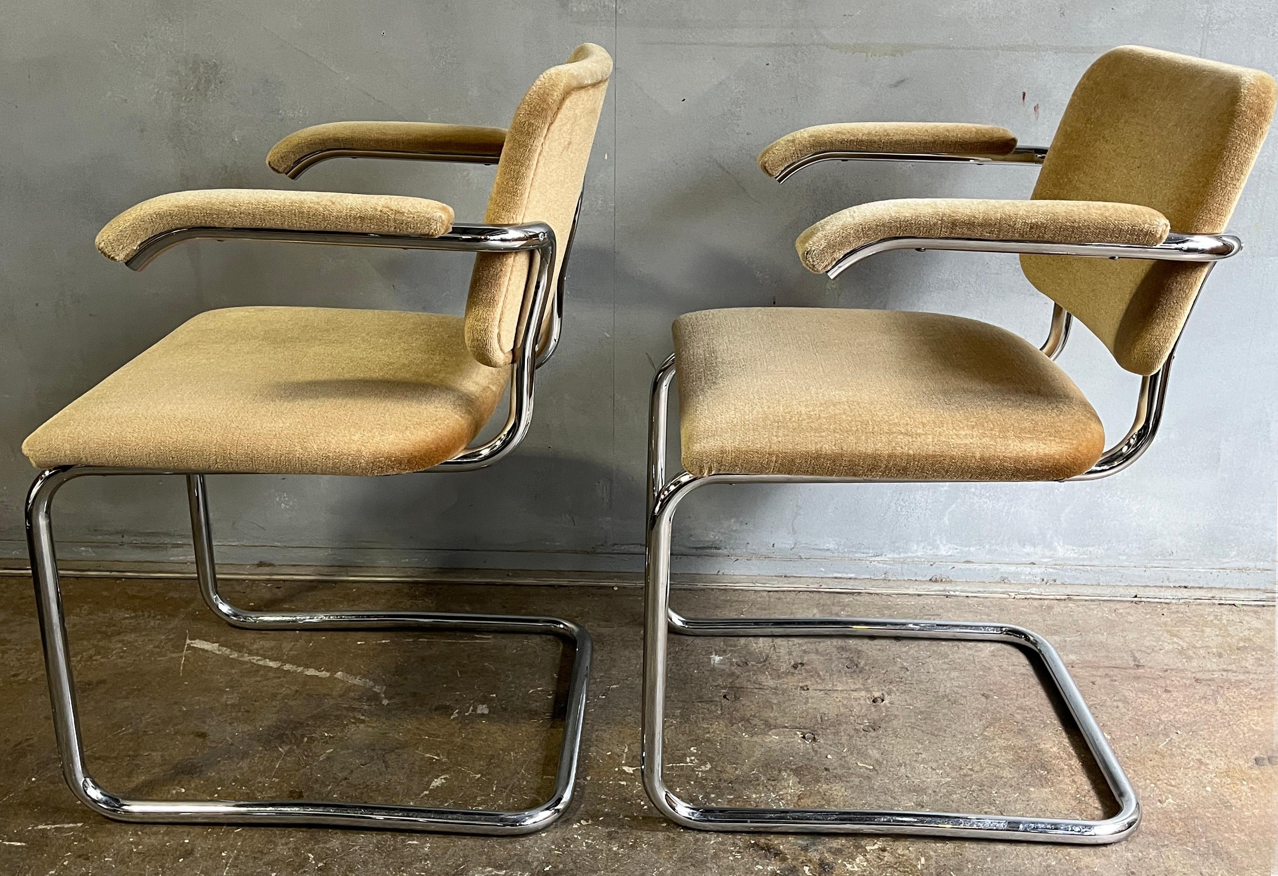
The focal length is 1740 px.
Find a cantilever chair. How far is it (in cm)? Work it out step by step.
Position in the image: (336, 388)
Endpoints: (112, 816), (586, 43)
Size in the image = sqrt((586 - 112)**2 + (816 - 43)**2) = 907 px
Real size ~ 89.9 cm
Depth = focal length * real size / size in the image = 1740 * 89.9 / 907 = 172.5 cm
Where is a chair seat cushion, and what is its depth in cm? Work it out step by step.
Position in the image: (283, 396)
Endpoints: (26, 442), (505, 377)
Size in the image = sqrt((505 - 26)**2 + (442 - 377)**2) = 483 px
Real size ~ 48.6 cm
Depth = focal length * real size / size in the image = 1740 * 48.6 / 483 = 175.1 cm
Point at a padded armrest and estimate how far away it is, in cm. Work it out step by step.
Position in the image: (979, 223)
Endpoints: (795, 242), (1166, 218)
Size in the image = sqrt((1166 - 795)**2 + (242 - 218)**2) = 372 px
Real size ~ 34.2 cm
Depth = focal length * real size / size in the image = 1740 * 34.2 / 372 = 160.0 cm
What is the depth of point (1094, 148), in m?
1.898
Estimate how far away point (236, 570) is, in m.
2.446
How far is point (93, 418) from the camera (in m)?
1.701
